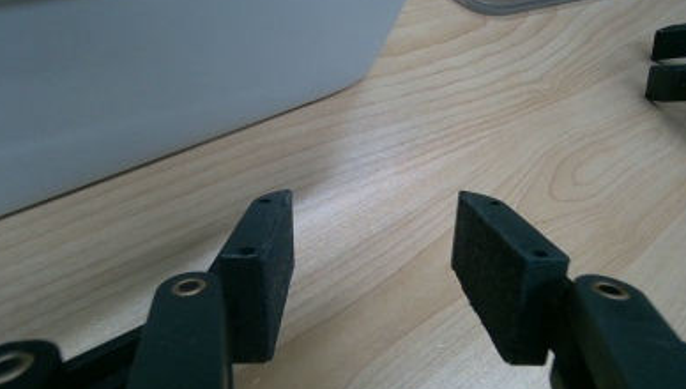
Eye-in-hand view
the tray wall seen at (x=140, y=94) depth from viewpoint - 0.11 metres.
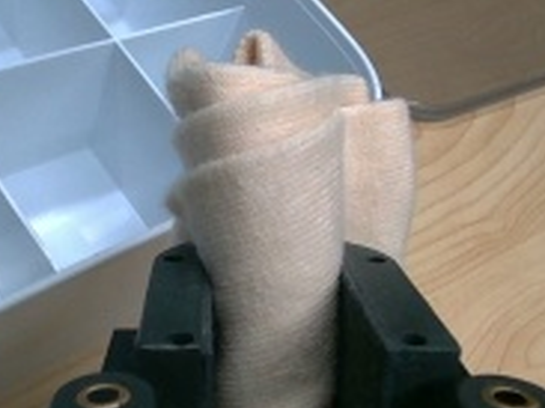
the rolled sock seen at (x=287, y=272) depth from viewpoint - 0.09 metres.
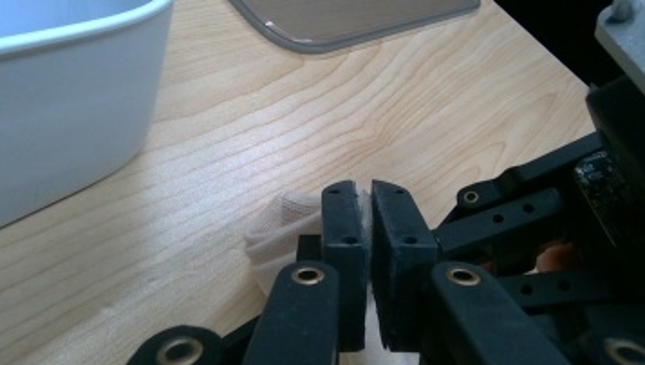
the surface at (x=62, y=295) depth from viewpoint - 0.13 metres.
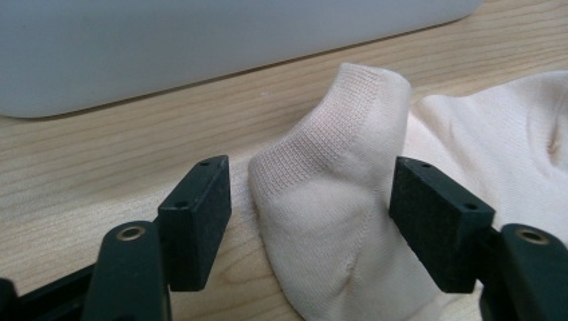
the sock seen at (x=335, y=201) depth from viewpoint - 0.10 metres.
